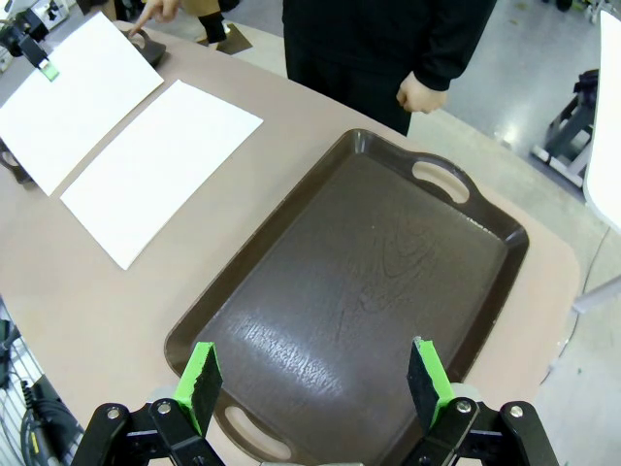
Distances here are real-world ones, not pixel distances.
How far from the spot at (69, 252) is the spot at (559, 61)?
~124.5 in
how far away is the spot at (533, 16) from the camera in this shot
~89.3 in
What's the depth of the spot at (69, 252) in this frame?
~17.0 in
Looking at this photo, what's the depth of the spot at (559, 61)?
~78.6 in
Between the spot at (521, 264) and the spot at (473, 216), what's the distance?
~3.5 in
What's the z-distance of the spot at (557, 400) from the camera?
~44.5 in
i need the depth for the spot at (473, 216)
~16.6 in
